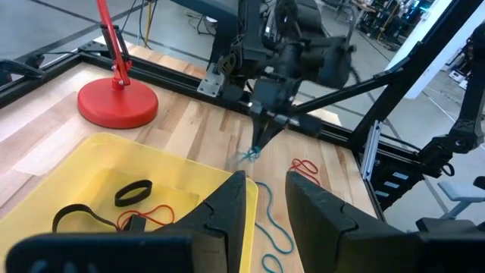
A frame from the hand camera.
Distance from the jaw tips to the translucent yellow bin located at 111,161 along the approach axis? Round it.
10 in from the fingertips.
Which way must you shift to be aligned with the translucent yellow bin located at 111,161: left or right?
From what I can see, left.
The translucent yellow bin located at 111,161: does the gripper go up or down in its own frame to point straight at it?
Move down.
